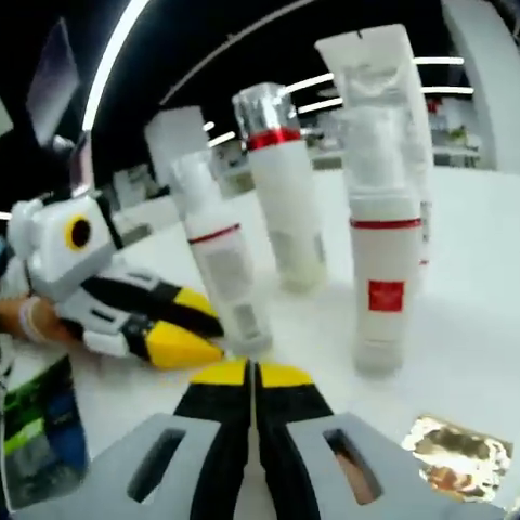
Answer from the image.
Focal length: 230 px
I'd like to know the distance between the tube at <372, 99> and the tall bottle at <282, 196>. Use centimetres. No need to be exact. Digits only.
9

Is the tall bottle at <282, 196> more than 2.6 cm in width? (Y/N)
Y.

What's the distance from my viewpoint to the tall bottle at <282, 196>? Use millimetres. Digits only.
160

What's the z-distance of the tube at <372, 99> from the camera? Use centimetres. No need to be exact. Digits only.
9

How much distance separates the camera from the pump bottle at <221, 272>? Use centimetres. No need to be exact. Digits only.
12

